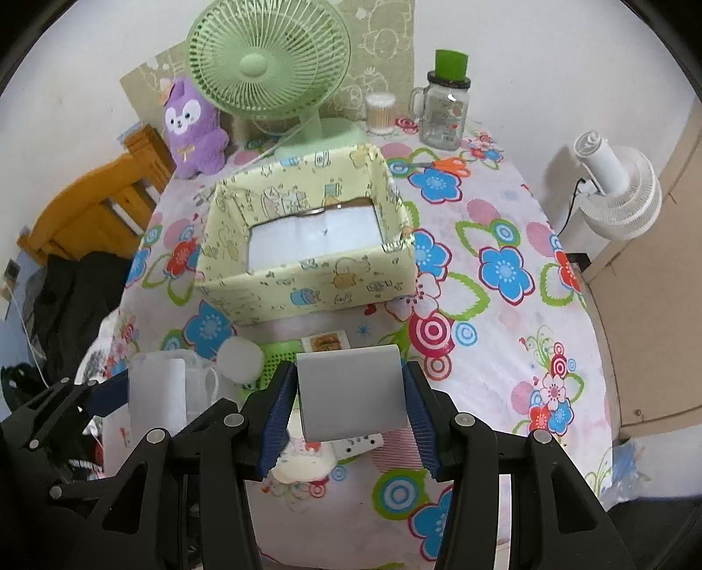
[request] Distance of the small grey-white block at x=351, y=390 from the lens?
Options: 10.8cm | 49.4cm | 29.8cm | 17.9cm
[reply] 10.8cm
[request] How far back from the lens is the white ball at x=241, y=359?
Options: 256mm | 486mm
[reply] 256mm
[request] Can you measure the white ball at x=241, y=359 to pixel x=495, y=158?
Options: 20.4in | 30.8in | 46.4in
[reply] 20.4in
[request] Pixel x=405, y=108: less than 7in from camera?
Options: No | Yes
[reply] No
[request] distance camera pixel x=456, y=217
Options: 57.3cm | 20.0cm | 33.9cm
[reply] 33.9cm
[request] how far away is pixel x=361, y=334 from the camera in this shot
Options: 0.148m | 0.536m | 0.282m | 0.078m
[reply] 0.282m
